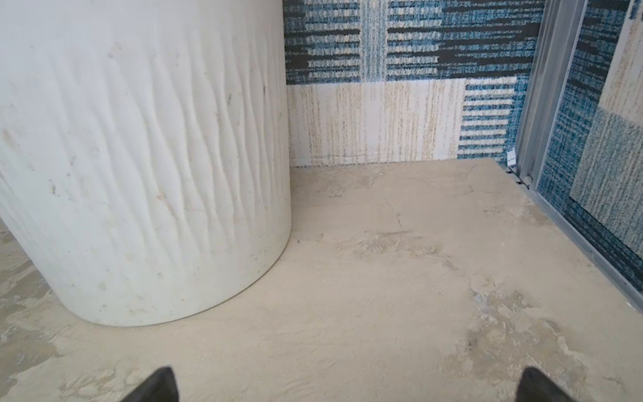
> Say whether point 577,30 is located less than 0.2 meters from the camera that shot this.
No
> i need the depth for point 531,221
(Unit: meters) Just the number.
0.360
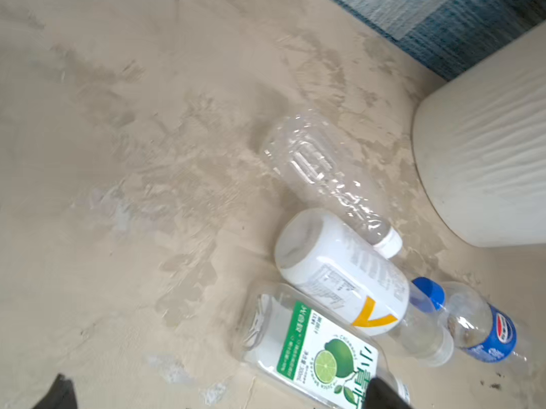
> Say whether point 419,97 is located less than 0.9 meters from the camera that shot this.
Yes
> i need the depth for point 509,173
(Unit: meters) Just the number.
0.405
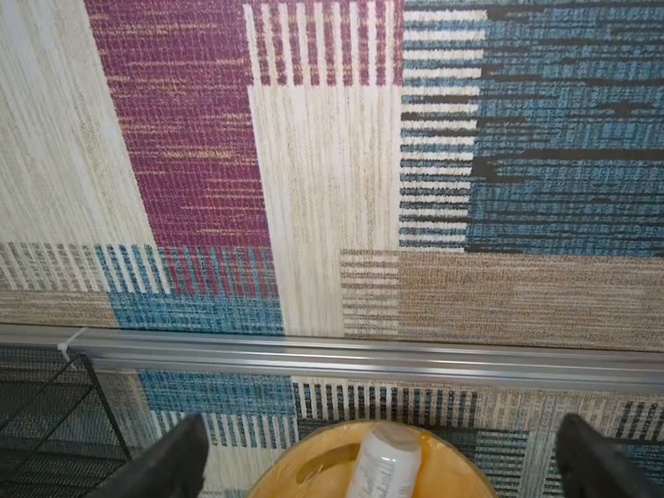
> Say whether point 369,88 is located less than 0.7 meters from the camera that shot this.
Yes
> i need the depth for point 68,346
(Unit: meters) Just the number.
0.479
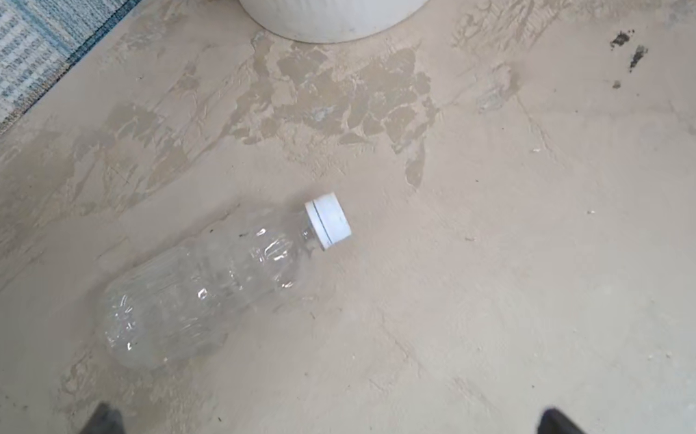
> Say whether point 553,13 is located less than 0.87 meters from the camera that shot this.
Yes
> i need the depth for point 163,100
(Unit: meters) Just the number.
0.397
